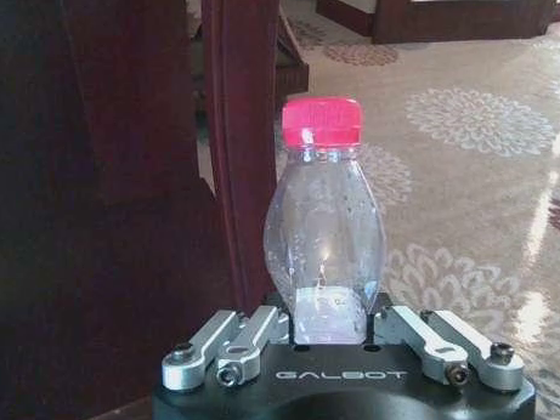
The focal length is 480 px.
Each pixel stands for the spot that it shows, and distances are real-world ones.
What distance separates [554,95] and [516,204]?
742 millimetres

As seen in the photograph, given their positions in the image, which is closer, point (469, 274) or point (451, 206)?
point (469, 274)

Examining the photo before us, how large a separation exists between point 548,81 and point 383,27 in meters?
0.648

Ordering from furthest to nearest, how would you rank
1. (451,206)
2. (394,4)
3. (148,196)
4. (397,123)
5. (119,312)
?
(394,4)
(397,123)
(451,206)
(148,196)
(119,312)

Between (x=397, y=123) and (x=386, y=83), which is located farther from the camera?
(x=386, y=83)

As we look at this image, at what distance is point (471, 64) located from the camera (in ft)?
5.685

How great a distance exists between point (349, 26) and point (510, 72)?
0.697m

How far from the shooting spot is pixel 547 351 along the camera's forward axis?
29.08 inches

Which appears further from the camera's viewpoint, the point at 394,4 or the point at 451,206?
the point at 394,4

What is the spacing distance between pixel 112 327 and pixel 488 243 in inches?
28.18

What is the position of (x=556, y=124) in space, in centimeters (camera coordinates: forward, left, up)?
(137.3, -83.0, 25.7)

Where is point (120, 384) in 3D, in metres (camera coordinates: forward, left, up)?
(0.568, 0.185, -0.203)

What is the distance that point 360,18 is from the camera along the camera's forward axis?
1928 millimetres

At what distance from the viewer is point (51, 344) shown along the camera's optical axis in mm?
594

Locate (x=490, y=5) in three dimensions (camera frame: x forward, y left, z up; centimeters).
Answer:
(189.3, -87.0, 84.9)

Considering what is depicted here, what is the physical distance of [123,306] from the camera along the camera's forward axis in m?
0.642

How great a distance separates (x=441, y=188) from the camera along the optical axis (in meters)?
1.084

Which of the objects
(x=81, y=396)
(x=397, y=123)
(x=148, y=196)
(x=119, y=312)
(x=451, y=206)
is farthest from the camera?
(x=397, y=123)

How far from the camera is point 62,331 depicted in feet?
1.991

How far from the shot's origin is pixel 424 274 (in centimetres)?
86.4

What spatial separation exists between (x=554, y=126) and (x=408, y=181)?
1.964 feet

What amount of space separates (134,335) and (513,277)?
669 millimetres

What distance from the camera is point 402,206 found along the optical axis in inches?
40.30
